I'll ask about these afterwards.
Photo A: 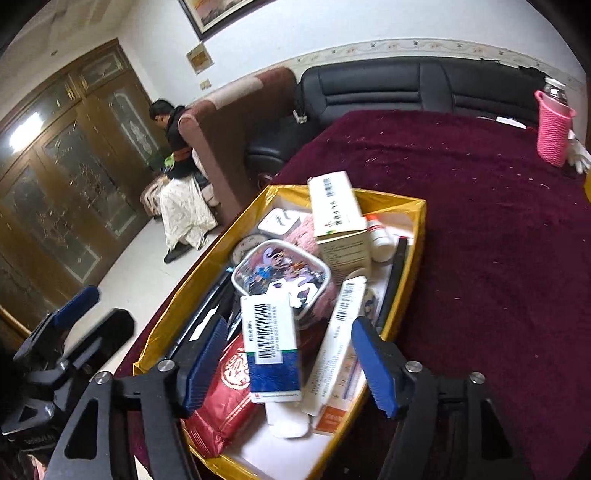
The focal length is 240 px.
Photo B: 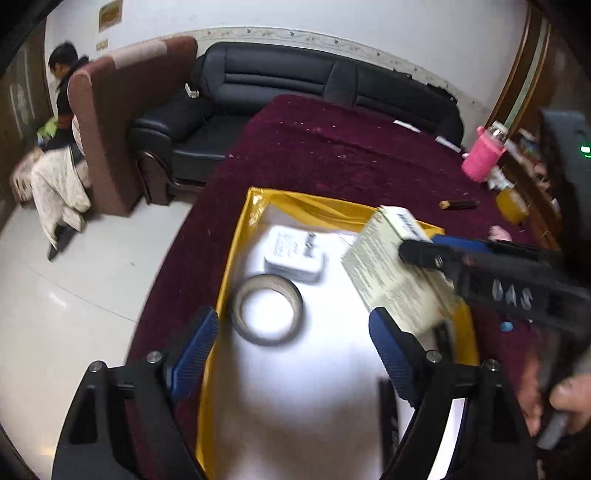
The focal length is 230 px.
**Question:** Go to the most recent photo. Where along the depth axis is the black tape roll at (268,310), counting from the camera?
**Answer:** It's roughly 183 millimeters from the lens.

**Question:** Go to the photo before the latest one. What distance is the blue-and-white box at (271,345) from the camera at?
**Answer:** Roughly 139 millimeters.

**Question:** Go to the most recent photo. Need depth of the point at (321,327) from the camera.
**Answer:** Roughly 182 millimeters from the viewpoint.

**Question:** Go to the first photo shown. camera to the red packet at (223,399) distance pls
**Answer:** The camera is 156 millimeters from the red packet at (223,399).

